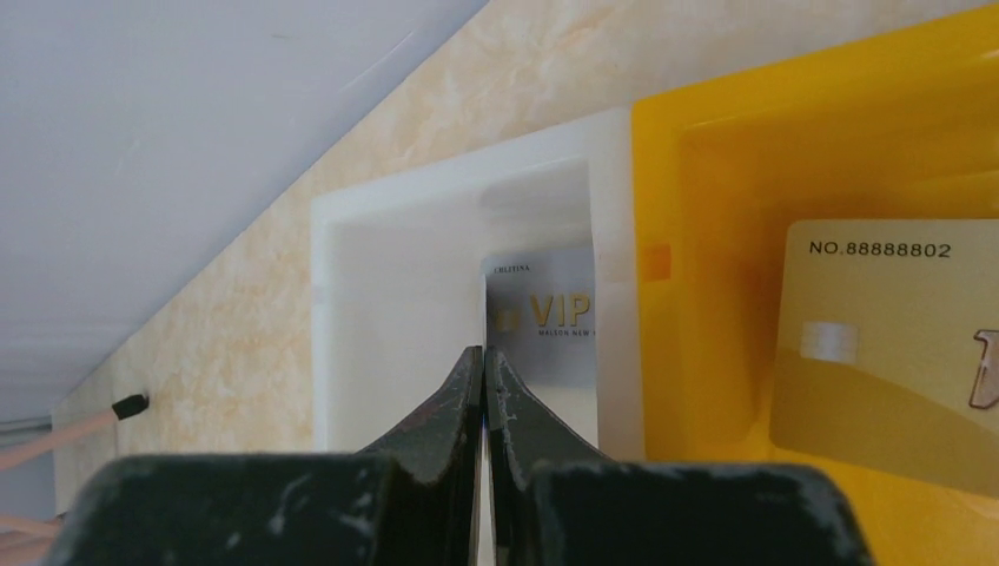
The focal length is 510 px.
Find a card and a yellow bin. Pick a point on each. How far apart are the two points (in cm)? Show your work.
Card: at (886, 370), depth ≈ 10.7 cm
Yellow bin: at (847, 132), depth ≈ 9.7 cm
Gap across the image ≈ 5.0 cm
Depth gap = 10.7 - 9.7 = 1.0 cm
Total distance = √(gap across the image² + depth gap²) = √(5.0² + 1.0²) = 5.1 cm
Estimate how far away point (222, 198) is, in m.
0.352
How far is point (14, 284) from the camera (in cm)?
38.9
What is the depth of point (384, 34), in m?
0.253
